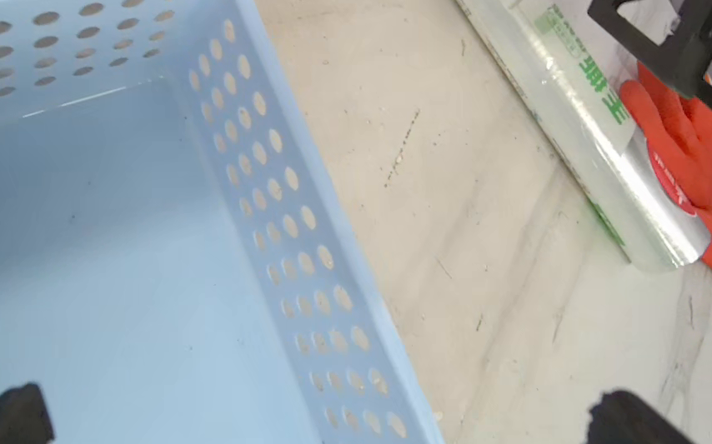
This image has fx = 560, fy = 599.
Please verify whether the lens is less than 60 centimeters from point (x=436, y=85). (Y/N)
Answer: Y.
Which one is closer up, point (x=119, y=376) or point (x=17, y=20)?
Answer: point (x=17, y=20)
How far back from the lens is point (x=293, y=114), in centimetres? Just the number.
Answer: 20.3
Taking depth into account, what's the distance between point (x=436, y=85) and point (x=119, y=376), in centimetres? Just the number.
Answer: 22.9
